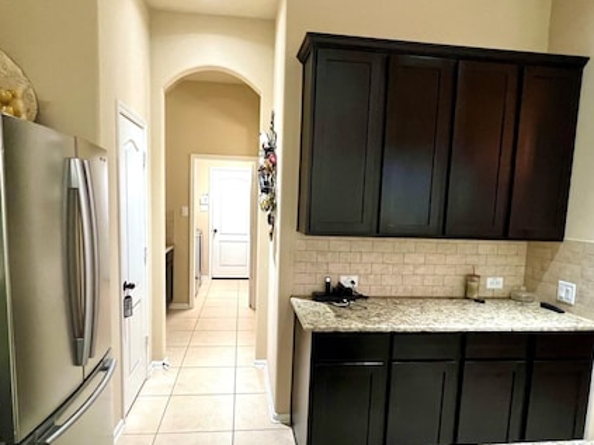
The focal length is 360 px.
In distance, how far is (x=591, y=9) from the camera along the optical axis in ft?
7.42

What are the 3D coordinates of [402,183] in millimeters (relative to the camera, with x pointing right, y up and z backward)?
(655, 250, -2263)

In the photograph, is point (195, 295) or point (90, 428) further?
point (195, 295)

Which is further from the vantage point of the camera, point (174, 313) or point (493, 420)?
point (174, 313)

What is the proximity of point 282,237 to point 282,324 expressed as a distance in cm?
62

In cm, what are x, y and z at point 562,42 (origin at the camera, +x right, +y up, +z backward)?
(180, 123, -246)

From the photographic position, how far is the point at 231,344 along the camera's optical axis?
395cm

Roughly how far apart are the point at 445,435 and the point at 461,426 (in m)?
0.11

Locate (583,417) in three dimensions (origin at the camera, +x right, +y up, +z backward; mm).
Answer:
(1732, -1179, -2268)

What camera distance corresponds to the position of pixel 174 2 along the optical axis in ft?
9.44

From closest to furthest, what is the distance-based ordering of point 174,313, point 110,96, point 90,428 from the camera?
point 90,428 < point 110,96 < point 174,313

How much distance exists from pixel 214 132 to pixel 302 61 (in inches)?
105

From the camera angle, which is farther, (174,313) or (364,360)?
(174,313)

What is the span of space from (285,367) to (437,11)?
273cm

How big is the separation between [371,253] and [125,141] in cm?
188

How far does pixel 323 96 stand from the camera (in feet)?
6.93

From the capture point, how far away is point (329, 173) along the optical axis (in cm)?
218

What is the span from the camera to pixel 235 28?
10.3 feet

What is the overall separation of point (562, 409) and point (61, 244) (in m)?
2.88

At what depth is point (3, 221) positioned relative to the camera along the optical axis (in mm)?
1170

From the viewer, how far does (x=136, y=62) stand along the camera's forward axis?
8.66 ft

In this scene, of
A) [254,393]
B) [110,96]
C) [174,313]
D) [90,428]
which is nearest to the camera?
[90,428]

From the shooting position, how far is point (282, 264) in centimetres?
247
